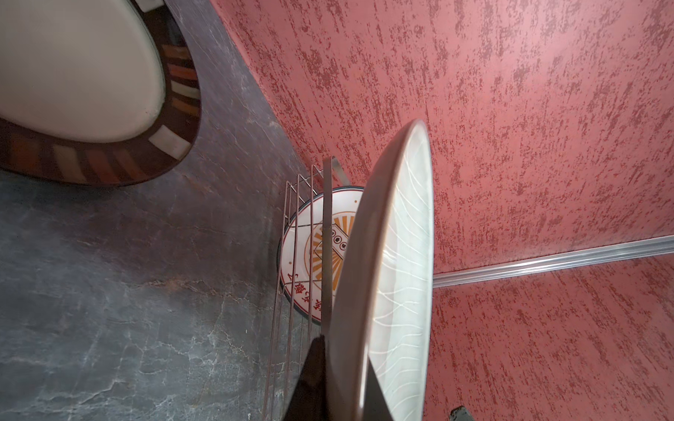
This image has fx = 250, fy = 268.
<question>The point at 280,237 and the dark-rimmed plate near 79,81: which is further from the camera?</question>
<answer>the point at 280,237</answer>
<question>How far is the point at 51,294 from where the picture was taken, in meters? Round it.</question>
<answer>approx. 0.16 meters</answer>
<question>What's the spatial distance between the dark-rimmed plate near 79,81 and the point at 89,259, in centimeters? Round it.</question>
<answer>approx. 12 centimeters</answer>
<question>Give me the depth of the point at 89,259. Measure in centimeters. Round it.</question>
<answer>approx. 18 centimeters</answer>
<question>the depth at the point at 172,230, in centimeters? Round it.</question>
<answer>approx. 24 centimeters</answer>
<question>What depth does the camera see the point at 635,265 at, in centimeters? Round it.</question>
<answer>approx. 74 centimeters</answer>
